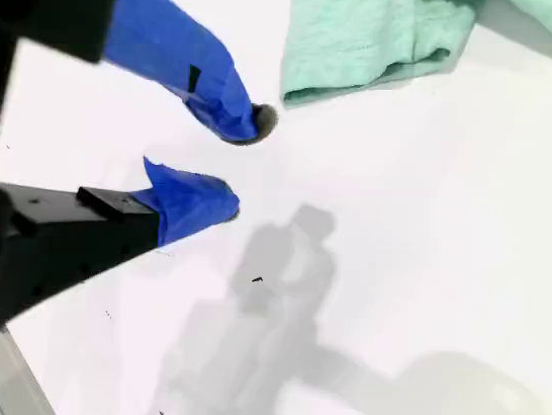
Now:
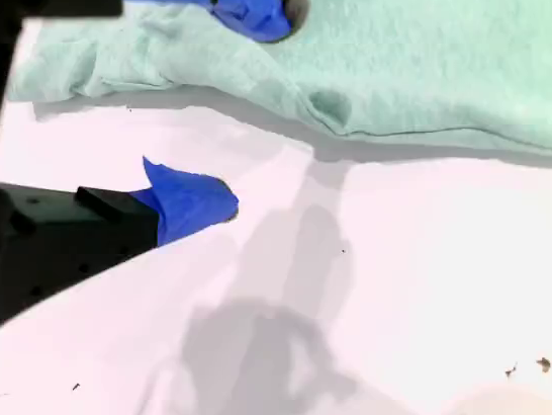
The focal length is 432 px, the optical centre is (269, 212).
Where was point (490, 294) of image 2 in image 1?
out of view
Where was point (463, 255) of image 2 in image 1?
out of view
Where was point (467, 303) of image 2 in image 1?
out of view
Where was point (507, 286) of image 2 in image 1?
out of view
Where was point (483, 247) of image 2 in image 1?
out of view
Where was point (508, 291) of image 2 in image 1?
out of view
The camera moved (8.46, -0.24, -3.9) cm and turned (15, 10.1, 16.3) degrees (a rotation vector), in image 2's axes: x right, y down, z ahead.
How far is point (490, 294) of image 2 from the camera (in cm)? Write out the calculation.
In image 1: out of view, so can't triangulate
Depth by eye ≈ 12.9 cm
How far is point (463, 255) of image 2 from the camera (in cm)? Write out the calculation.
In image 1: out of view, so can't triangulate
Depth by eye ≈ 13.6 cm
